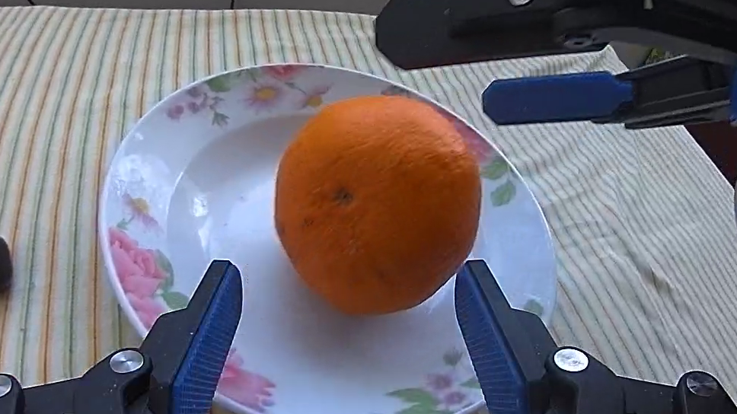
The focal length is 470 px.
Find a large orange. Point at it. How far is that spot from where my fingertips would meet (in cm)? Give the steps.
Where the fingertips would meet: pixel (349, 271), depth ~ 13.1 cm
Large orange: pixel (377, 197), depth ~ 13.0 cm
Forward = object depth - fingertip depth = 13.0 - 13.1 = -0.1 cm
Right of the fingertips ~ 0.8 cm
Down from the fingertips ~ -2.1 cm
Total distance = sqrt(forward**2 + right**2 + down**2) = sqrt((-0.1)**2 + 0.8**2 + (-2.1)**2) = 2.2 cm
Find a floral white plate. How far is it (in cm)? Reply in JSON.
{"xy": [186, 197], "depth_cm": 17.9}
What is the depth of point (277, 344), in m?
0.15
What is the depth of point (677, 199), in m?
0.29
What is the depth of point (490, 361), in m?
0.09
